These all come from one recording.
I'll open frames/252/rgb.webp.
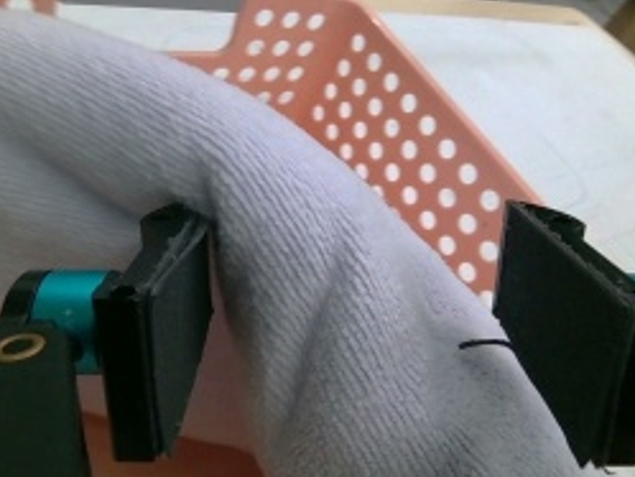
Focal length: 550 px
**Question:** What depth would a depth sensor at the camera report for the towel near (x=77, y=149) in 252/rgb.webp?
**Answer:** 91mm

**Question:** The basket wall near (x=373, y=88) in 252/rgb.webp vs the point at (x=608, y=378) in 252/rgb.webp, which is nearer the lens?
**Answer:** the point at (x=608, y=378) in 252/rgb.webp

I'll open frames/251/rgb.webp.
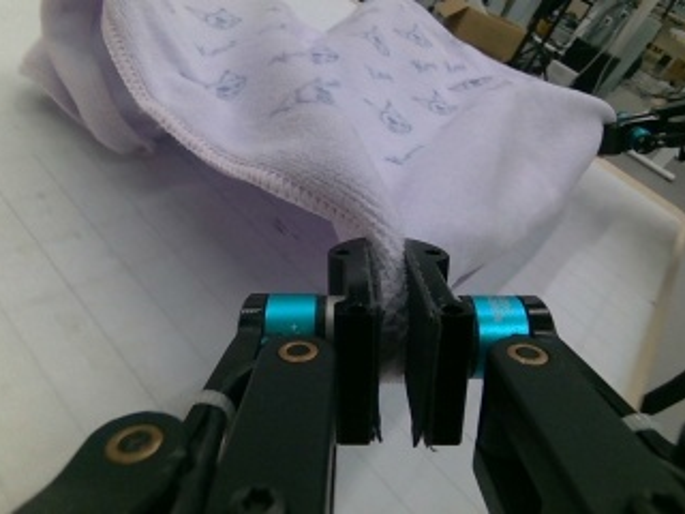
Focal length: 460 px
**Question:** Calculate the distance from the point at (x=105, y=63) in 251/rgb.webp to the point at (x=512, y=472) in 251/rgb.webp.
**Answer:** 203mm

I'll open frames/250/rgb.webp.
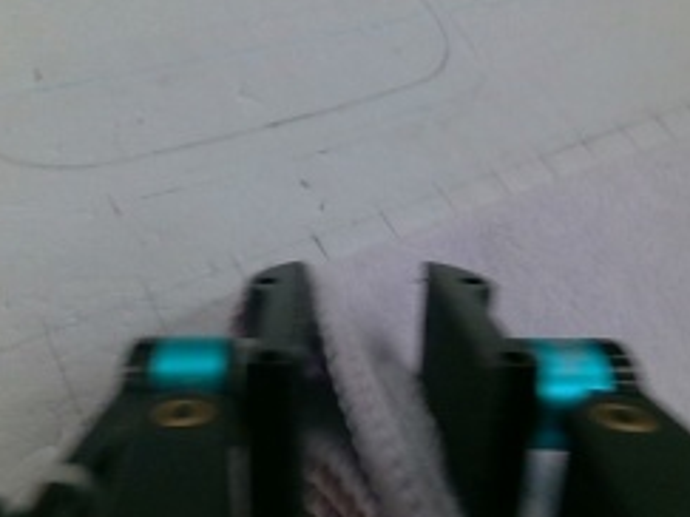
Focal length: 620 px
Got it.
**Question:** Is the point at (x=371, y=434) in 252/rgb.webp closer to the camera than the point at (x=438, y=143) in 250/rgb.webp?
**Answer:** yes

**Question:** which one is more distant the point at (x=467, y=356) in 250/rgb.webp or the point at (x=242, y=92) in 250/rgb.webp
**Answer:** the point at (x=242, y=92) in 250/rgb.webp

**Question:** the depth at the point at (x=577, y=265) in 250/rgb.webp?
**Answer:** 162mm

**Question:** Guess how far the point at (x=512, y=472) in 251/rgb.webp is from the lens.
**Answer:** 68mm

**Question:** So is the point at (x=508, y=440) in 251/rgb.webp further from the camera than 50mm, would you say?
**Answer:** yes

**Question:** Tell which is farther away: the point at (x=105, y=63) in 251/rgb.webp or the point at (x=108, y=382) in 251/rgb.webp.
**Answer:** the point at (x=105, y=63) in 251/rgb.webp

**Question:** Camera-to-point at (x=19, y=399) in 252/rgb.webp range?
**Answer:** 57mm

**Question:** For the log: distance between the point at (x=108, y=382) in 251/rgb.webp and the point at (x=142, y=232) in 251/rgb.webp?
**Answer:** 66mm

